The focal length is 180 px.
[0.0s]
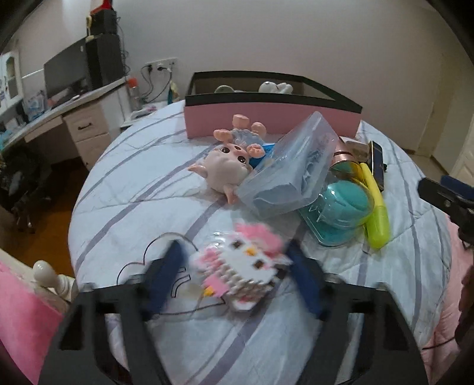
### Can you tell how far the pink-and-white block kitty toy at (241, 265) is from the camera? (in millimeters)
About 90 millimetres

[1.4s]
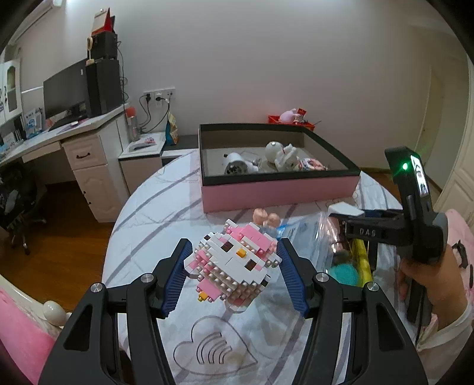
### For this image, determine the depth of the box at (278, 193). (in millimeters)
About 257 millimetres

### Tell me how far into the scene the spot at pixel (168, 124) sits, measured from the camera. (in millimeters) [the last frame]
About 1107 millimetres

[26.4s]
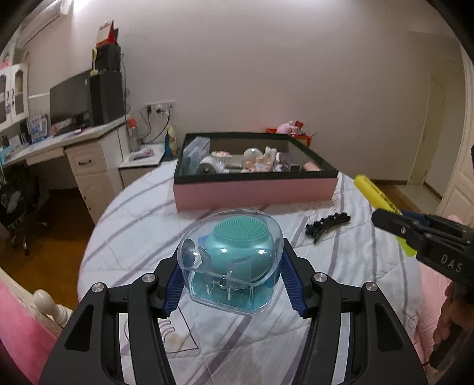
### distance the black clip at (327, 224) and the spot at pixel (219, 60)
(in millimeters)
About 1347 millimetres

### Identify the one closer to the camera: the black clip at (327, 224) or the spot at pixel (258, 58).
The black clip at (327, 224)

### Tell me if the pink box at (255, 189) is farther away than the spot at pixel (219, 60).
Nope

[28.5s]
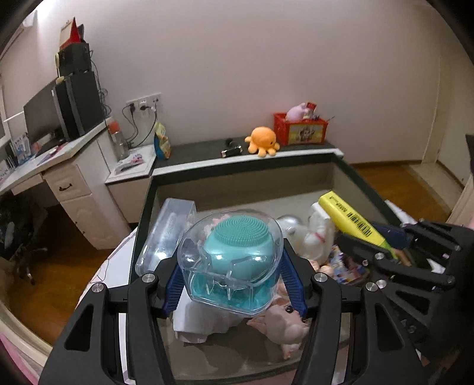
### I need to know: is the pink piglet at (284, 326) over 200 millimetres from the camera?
Nope

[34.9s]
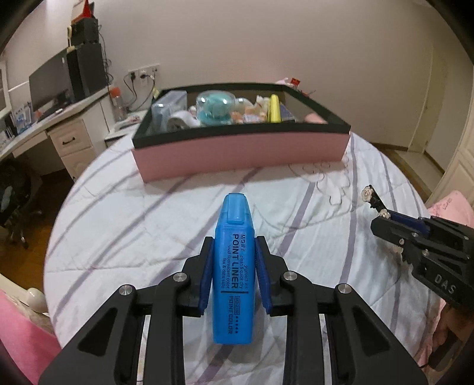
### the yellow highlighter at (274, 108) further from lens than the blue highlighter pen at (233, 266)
Yep

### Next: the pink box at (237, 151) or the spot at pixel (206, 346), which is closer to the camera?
The spot at pixel (206, 346)

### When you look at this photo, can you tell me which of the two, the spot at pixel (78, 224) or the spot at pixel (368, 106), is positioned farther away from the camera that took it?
The spot at pixel (368, 106)

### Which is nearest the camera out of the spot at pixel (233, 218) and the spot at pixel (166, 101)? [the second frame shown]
The spot at pixel (233, 218)

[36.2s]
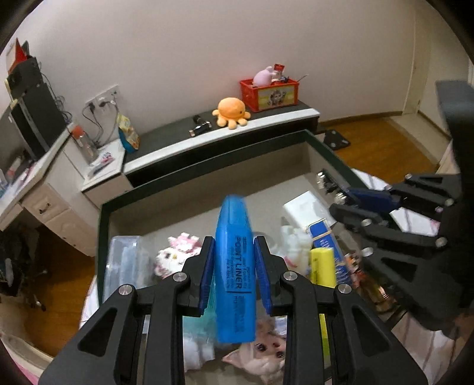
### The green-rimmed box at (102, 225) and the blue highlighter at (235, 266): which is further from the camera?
The green-rimmed box

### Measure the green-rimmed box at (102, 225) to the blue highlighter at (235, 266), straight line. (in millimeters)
About 168 millimetres

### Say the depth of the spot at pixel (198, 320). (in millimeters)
About 101 millimetres

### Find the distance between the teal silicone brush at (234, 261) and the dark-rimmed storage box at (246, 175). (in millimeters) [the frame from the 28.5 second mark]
About 175 millimetres

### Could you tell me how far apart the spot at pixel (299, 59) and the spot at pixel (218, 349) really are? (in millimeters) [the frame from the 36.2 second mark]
About 1482 millimetres

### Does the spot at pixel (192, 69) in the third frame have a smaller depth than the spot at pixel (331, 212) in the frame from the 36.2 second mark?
Nope

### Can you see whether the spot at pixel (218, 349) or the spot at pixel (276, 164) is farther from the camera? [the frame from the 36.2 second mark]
The spot at pixel (276, 164)

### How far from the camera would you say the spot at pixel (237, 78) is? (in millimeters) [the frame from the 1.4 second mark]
About 1147 millimetres

